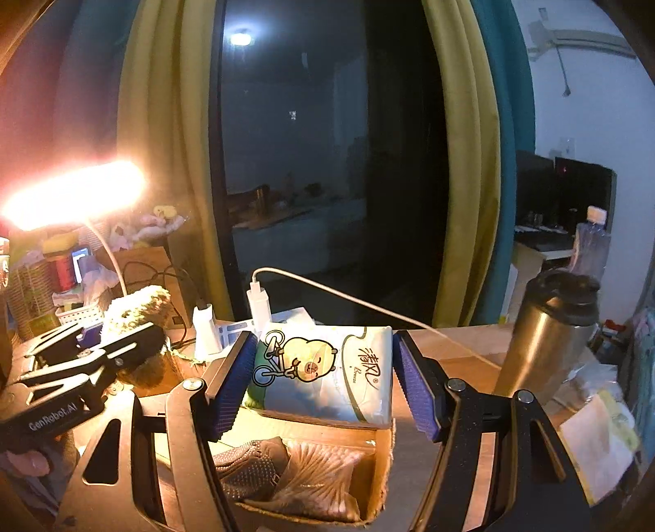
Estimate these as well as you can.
Prompt: From the camera's point of view, which is nearer: point (x=296, y=163) or point (x=212, y=323)?
Response: Point (x=212, y=323).

Prompt: From the camera's point of view, which is nearer: point (x=272, y=82) or point (x=307, y=339)?
Response: Point (x=307, y=339).

Prompt: From the camera's point of view, which is nearer: point (x=478, y=145) or point (x=415, y=398)?
Response: Point (x=415, y=398).

Prompt: Depth to point (x=431, y=347), please. Give it in cm.
Response: 34 cm.

Prompt: how far is point (x=296, y=163) from point (x=415, y=398) in real life
Give it in cm.
Response: 67 cm.

Prompt: How far apart, point to point, are point (x=431, y=347) and point (x=307, y=339)? Give it in cm.
Response: 30 cm.

Prompt: Estimate the true distance between point (x=212, y=323) and point (x=478, y=145). Give it in cm.
Response: 78 cm.

